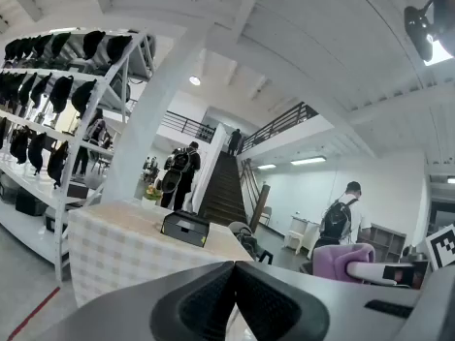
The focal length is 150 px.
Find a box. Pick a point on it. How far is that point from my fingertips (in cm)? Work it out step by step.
Where the fingertips would meet: at (243, 257), depth ~ 11.0 cm
Box: at (186, 228), depth ~ 60.3 cm
Forward = object depth - fingertip depth = 60.3 - 11.0 = 49.3 cm
Right of the fingertips ~ -21.0 cm
Down from the fingertips ~ 10.9 cm
Distance = sqrt(forward**2 + right**2 + down**2) = sqrt(49.3**2 + (-21.0)**2 + 10.9**2) = 54.7 cm
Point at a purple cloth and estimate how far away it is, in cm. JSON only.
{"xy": [344, 257], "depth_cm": 19.9}
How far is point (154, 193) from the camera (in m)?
0.821
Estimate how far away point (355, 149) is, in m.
2.630
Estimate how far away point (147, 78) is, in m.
1.122
